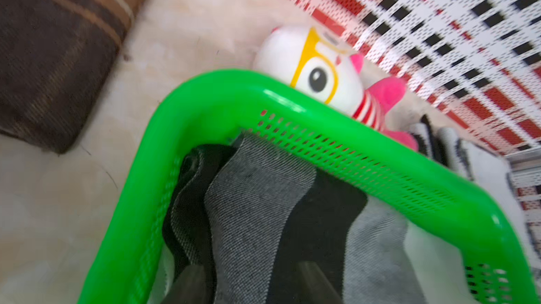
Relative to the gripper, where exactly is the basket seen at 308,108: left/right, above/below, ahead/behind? 4.6 centimeters to the right; 3.2 centimeters up; 10.4 centimeters forward
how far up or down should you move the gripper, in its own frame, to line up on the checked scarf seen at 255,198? 3.9 centimeters down
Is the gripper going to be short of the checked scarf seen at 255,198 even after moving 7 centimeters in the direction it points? yes
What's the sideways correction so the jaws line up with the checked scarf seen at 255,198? 0.7 centimeters to the right
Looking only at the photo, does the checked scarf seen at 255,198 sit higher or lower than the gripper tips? higher
